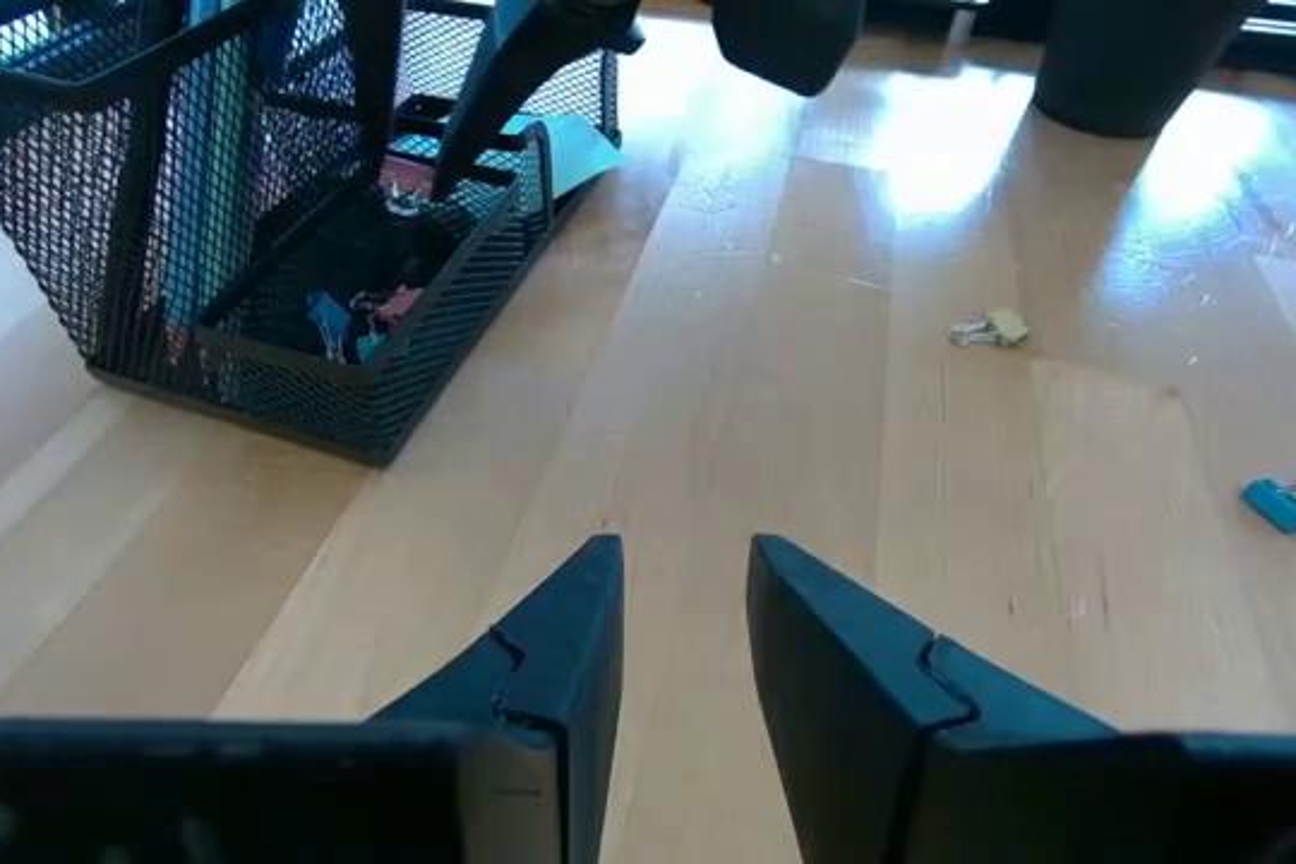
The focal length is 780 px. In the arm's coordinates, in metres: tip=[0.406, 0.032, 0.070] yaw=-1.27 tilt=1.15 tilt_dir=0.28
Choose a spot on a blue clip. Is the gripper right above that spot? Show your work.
Blue clip: at (1280, 500)
Where the gripper would land: (642, 789)
Offset right in the picture: about 0.180 m
Offset up in the picture: about 0.077 m
Picture right, in the arm's axes = (cos(yaw), sin(yaw)) = (cos(-1.27), sin(-1.27)) = (0.296, -0.955)
Picture up, in the arm's axes = (-sin(yaw), cos(yaw)) = (0.955, 0.296)
Move = offset right * picture right + offset up * picture up = 0.180 * (0.296, -0.955) + 0.077 * (0.955, 0.296) = (0.127, -0.149) m
Goal = tip + move = (0.406, 0.032) + (0.127, -0.149) = (0.533, -0.117) m
Distance to move = sqrt(0.127^2 + (-0.149)^2) = 0.196 m
Lined up (within 0.02 m)? 0.196 >= 0.02, so no
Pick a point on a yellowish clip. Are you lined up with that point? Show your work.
Yellowish clip: at (999, 330)
Where the gripper would land: (642, 789)
Offset right in the picture: about 0.126 m
Offset up in the picture: about 0.153 m
Picture right, in the arm's axes = (cos(yaw), sin(yaw)) = (cos(-1.27), sin(-1.27)) = (0.296, -0.955)
Picture up, in the arm's axes = (-sin(yaw), cos(yaw)) = (0.955, 0.296)
Move = offset right * picture right + offset up * picture up = 0.126 * (0.296, -0.955) + 0.153 * (0.955, 0.296) = (0.183, -0.075) m
Goal = tip + move = (0.406, 0.032) + (0.183, -0.075) = (0.589, -0.043) m
Distance to move = sqrt(0.183^2 + (-0.075)^2) = 0.198 m
Lined up (within 0.02 m)? 0.198 >= 0.02, so no
